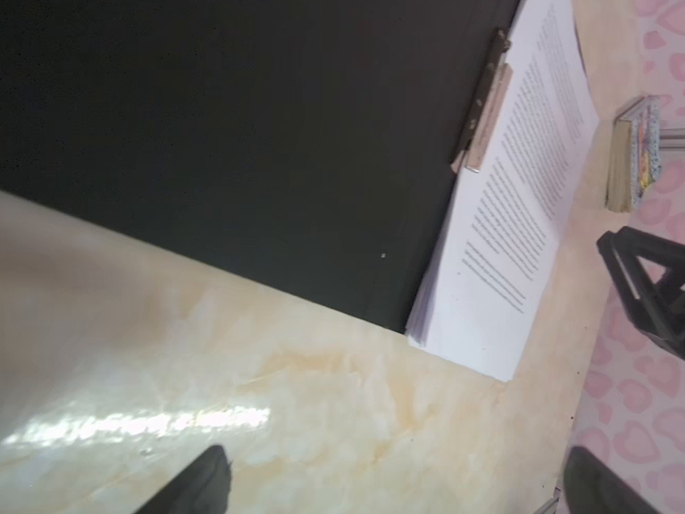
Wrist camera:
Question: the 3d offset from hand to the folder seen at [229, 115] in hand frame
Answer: left: 5.6 centimetres / up: 7.7 centimetres / forward: 7.1 centimetres

